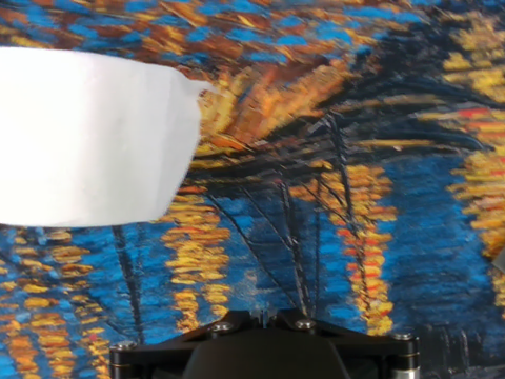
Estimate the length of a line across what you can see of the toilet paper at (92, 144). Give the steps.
True size ≈ 10.5 cm
Edges: (92, 54), (92, 225)
Apparent size = 225 − 54 = 171 px
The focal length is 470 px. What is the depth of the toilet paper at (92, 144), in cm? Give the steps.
Depth = focal length × true size / apparent size = 470 × 10.5 / 171 = 28.9 cm
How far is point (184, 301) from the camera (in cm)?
40.4
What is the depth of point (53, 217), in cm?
29.3
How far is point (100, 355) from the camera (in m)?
0.413
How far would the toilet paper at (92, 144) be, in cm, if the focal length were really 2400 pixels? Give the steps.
Depth = focal length × true size / apparent size = 2400 × 10.5 / 171 = 147.4 cm
